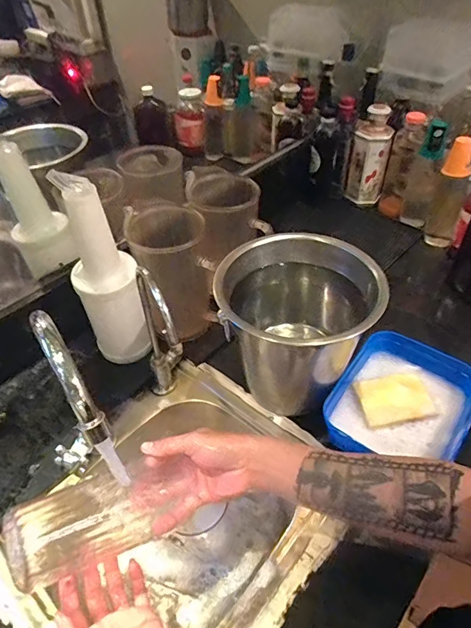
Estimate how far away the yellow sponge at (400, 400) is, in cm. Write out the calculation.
Endpoints: (360, 407), (429, 392)
Physical span: about 10.1 cm
Span in pixels = sqrt((429 - 360)^2 + (407 - 392)^2) = 71 px
Focal length: about 420 px
Distance = focal length * physical span / span in pixels = 420 * 10.1 / 71 = 59.7 cm
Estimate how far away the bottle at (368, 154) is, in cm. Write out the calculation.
Endpoints: (380, 103), (358, 205)
Physical span: about 24.8 cm
Span in pixels = sqrt((380 - 358)^2 + (205 - 103)^2) = 104 px
Distance = focal length * physical span / span in pixels = 420 * 24.8 / 104 = 100.2 cm
